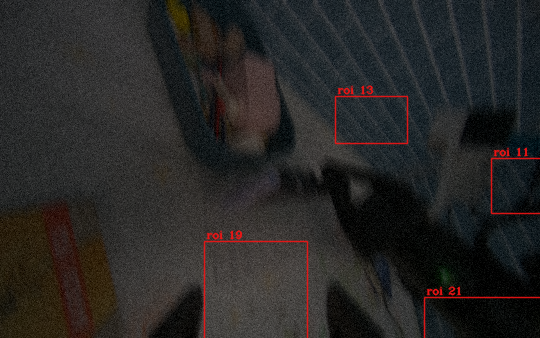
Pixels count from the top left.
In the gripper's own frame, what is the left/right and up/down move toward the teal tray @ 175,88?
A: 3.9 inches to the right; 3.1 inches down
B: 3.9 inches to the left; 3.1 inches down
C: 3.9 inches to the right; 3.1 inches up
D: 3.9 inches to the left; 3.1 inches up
D: 3.9 inches to the left; 3.1 inches up
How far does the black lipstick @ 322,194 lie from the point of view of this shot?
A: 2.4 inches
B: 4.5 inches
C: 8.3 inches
C: 8.3 inches
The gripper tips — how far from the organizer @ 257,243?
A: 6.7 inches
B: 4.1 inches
A: 6.7 inches
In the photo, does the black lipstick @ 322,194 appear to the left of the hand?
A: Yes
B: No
B: No
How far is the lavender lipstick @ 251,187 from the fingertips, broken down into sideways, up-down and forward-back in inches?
0.5 inches to the left; 0.2 inches up; 3.6 inches forward
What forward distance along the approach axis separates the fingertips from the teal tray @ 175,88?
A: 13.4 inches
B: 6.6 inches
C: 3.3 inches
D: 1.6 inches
B: 6.6 inches
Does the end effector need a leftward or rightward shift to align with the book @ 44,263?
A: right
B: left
B: left
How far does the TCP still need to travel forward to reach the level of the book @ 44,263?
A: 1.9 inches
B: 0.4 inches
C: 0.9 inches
C: 0.9 inches
